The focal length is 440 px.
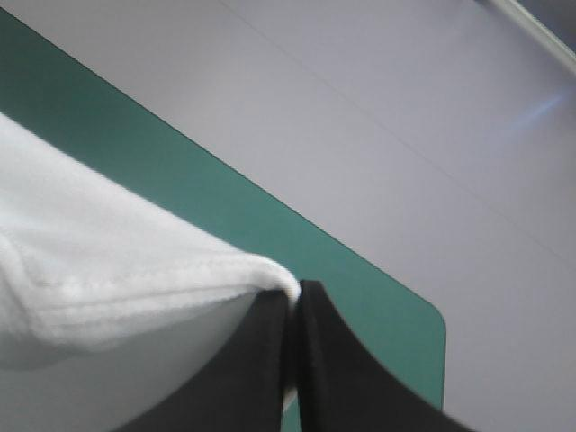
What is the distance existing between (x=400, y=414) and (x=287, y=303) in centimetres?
4.4

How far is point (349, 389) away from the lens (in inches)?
2.78

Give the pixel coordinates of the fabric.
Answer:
(108, 261)

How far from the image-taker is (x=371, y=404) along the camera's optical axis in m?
0.066

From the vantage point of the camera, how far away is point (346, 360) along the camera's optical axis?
0.080 meters

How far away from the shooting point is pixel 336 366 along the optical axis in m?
0.078

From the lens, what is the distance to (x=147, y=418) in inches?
2.39

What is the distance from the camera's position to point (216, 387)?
71mm

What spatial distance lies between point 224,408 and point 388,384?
27 mm

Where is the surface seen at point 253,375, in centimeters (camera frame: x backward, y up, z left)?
(-7.4, -3.0, 0.6)

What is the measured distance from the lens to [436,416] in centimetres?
6.3

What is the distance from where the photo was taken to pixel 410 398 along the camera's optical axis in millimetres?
69

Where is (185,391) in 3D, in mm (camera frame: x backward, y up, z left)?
(-69, -30, 16)

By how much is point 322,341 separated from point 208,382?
2.4 centimetres
